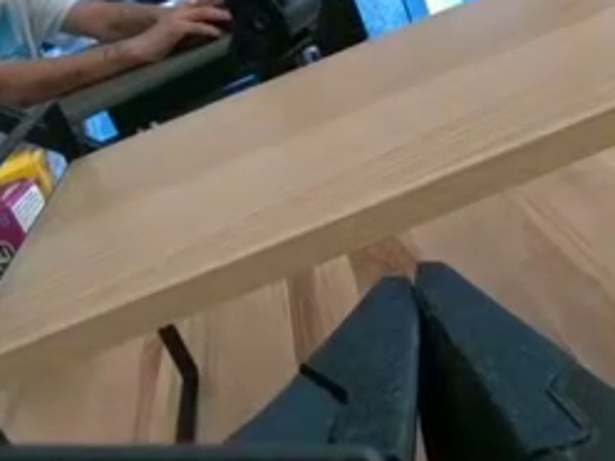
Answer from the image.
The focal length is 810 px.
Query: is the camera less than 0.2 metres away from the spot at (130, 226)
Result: no
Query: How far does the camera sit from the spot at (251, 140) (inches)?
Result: 13.1 inches
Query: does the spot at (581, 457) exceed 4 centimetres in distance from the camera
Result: yes
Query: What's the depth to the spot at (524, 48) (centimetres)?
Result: 30.1 centimetres
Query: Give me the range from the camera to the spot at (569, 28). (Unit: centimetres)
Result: 30.2 centimetres
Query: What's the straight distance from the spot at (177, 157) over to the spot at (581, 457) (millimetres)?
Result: 309 millimetres
